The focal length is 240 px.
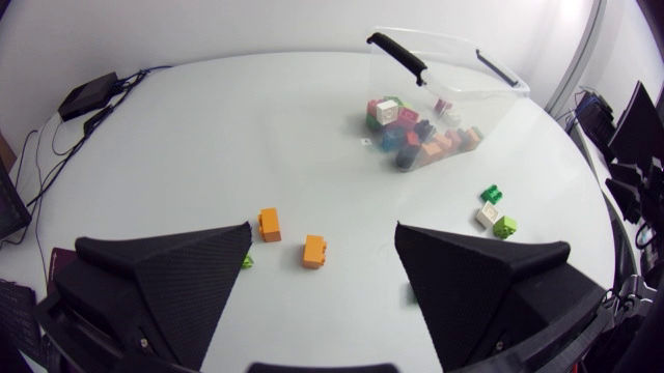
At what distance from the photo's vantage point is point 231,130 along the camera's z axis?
398 millimetres

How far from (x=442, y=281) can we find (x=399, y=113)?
0.297 metres

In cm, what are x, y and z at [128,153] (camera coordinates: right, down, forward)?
(-38.0, -3.0, 34.5)

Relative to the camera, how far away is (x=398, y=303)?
24.1 centimetres

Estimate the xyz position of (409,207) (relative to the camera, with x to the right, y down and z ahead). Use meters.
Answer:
(0.128, 0.057, 0.327)

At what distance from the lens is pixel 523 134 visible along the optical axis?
0.497 meters

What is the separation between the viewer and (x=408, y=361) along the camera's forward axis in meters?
0.193

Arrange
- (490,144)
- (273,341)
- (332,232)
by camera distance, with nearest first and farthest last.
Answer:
(273,341) → (332,232) → (490,144)

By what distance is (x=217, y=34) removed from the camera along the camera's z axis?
1.733ft

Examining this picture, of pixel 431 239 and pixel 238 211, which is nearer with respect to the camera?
pixel 431 239

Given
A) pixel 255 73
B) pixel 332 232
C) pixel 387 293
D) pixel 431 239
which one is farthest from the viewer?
pixel 255 73

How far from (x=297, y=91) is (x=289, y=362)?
0.477m

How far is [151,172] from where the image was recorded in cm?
32.5

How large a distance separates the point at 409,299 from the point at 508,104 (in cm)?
35.8

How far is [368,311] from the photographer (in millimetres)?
234

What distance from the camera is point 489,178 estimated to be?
37.7cm

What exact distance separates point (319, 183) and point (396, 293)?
0.187 meters

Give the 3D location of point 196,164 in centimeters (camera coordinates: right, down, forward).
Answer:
(-20.5, -0.8, 34.5)

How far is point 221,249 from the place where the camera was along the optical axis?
77 millimetres

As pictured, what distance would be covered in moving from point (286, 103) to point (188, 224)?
0.295 metres

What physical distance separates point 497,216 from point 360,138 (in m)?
0.275

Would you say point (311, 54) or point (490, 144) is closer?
point (490, 144)

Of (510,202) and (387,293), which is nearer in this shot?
(387,293)
